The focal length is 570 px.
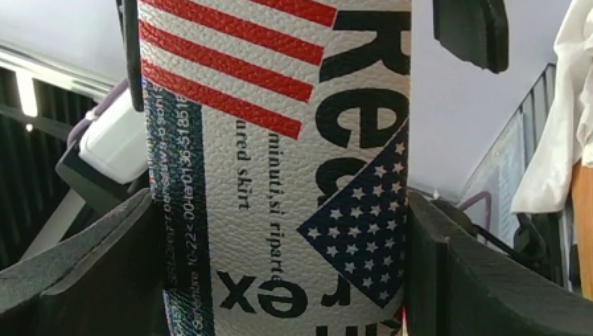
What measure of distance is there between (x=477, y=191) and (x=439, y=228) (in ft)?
2.405

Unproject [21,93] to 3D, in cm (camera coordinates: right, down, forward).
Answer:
(-171.9, -46.9, 354.7)

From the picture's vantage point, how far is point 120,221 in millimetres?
119

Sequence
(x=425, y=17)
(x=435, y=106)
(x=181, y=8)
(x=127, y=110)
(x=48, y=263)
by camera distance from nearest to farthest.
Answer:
(x=48, y=263)
(x=181, y=8)
(x=127, y=110)
(x=425, y=17)
(x=435, y=106)

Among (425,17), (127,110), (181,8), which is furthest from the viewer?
(425,17)

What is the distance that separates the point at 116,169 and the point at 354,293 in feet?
1.230

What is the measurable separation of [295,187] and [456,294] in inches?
1.65

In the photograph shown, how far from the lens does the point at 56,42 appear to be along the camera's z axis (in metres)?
0.907

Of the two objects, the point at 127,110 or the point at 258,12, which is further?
the point at 127,110

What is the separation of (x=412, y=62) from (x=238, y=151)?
2.144 ft

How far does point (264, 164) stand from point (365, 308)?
0.134ft

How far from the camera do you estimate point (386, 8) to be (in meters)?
0.113

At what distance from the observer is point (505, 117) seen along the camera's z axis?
770 mm

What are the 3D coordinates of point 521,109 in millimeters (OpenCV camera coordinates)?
(299, -78, 744)

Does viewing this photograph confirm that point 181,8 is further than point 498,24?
No

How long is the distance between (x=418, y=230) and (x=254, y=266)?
0.121 feet

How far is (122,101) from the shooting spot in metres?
0.433

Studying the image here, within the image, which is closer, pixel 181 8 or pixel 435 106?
pixel 181 8

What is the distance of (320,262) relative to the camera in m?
0.127

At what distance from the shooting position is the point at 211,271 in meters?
0.131

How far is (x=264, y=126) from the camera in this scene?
12.0cm

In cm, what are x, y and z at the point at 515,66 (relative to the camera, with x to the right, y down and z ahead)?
(27.8, -12.8, 70.7)

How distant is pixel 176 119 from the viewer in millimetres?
123
